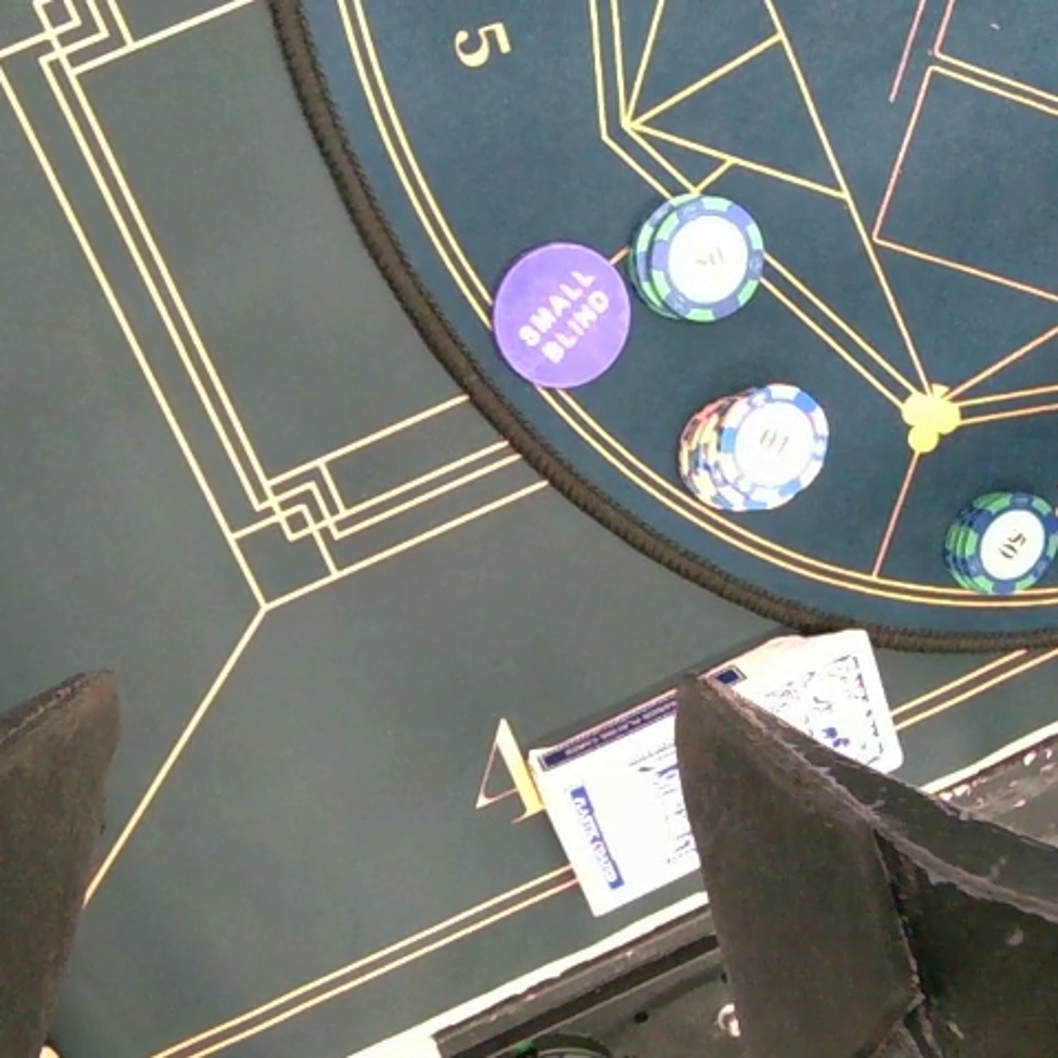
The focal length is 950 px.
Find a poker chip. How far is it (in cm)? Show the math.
Pixel: (1006, 530)
Opposite edges: (1003, 492), (1003, 594)
Apparent span = 594 - 492 = 102 px
True span ~ 4.0 cm
Distance = focal length * true span / apparent span = 950 * 4.0 / 102 = 37.3 cm
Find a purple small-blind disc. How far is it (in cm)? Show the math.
Pixel: (565, 309)
Opposite edges: (560, 243), (560, 386)
Apparent span = 386 - 243 = 143 px
True span ~ 4.7 cm
Distance = focal length * true span / apparent span = 950 * 4.7 / 143 = 31.2 cm
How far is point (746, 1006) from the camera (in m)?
0.11
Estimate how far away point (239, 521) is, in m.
0.33
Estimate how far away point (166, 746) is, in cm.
34.1
